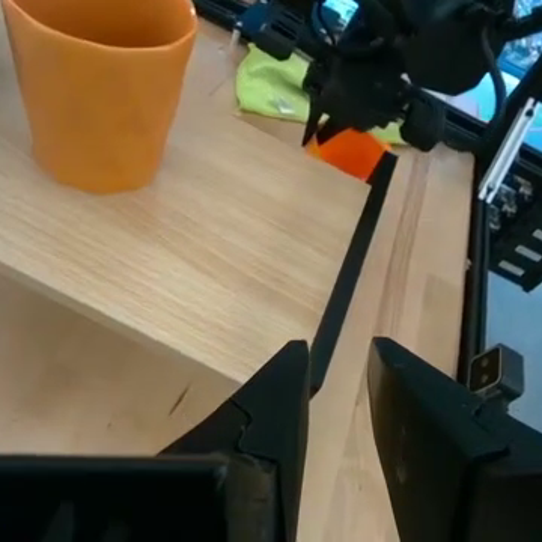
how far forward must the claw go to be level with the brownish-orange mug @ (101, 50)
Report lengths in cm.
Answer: 13.0 centimeters
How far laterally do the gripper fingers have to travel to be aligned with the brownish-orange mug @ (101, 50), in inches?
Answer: 3.4 inches left
